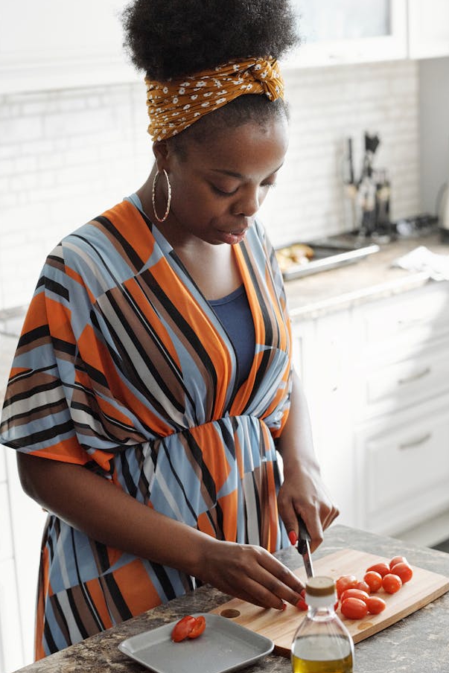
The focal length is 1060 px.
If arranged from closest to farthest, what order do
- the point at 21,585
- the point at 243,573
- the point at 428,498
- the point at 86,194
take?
1. the point at 243,573
2. the point at 21,585
3. the point at 86,194
4. the point at 428,498

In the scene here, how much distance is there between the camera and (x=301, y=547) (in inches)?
62.5

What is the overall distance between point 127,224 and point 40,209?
1702mm

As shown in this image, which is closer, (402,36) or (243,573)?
(243,573)

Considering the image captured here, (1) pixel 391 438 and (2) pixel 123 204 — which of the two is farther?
(1) pixel 391 438

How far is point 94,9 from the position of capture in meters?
2.86

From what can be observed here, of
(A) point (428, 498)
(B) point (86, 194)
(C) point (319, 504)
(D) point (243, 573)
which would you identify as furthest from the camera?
(A) point (428, 498)

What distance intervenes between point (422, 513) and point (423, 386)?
494 millimetres

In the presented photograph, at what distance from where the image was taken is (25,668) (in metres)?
1.35

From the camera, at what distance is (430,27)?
3.96 metres

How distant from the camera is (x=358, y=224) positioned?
4317 mm

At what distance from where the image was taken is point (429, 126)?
180 inches

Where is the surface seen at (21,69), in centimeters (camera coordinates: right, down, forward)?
(-52, -68, 273)

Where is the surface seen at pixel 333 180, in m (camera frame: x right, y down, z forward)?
(0.43, -0.62, 4.23)

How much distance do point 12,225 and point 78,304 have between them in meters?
1.74

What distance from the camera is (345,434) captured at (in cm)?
356

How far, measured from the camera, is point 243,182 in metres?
1.51

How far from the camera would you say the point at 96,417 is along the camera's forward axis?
1533 mm

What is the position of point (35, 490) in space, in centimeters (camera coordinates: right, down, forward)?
(-28, 22, 154)

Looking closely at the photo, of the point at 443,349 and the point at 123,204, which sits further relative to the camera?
the point at 443,349

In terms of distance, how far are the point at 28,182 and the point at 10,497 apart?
108 centimetres

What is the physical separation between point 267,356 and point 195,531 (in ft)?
1.08

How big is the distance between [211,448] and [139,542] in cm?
19
